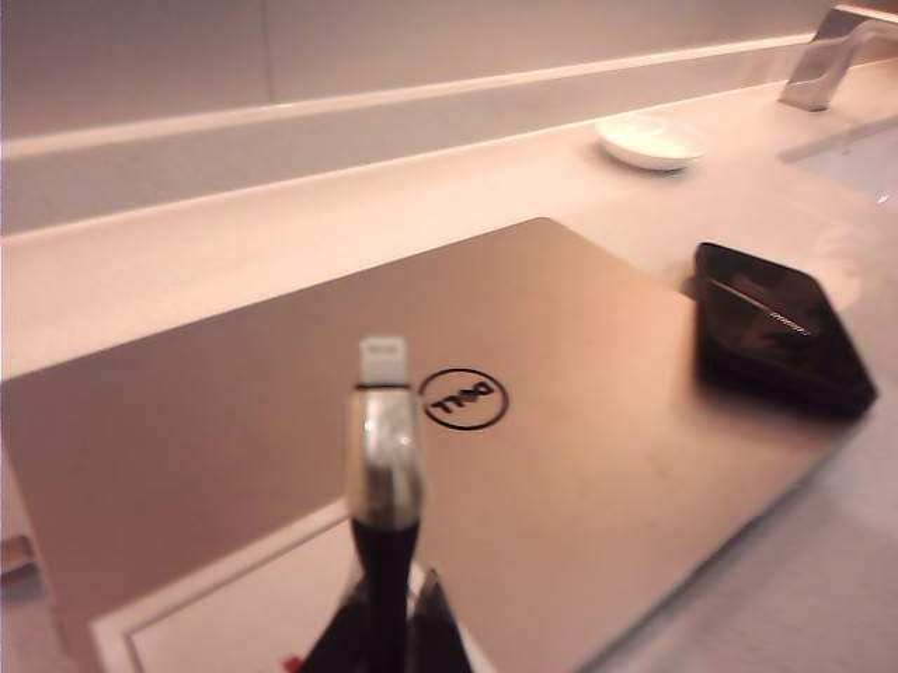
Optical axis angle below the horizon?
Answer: 38 deg
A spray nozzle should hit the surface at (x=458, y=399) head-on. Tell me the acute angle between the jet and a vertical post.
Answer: 0 deg
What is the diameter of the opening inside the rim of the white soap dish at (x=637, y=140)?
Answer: 9cm
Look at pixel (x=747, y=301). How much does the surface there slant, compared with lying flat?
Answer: 12 deg
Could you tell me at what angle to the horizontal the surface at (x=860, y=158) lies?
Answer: 10 deg
